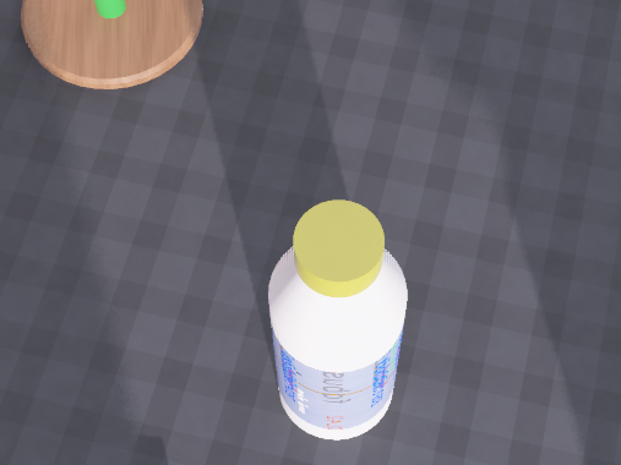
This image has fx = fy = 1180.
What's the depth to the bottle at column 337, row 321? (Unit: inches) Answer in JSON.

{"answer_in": 15.8}

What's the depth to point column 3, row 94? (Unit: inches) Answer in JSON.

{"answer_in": 23.0}

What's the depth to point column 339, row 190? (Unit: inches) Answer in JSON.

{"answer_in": 21.9}

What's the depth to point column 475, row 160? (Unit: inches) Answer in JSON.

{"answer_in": 22.2}

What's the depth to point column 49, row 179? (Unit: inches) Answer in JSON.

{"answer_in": 22.1}

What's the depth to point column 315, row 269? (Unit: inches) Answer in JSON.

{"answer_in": 15.0}

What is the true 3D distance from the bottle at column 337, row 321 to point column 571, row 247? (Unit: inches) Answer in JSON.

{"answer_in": 7.1}

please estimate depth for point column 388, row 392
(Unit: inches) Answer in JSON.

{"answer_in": 19.1}

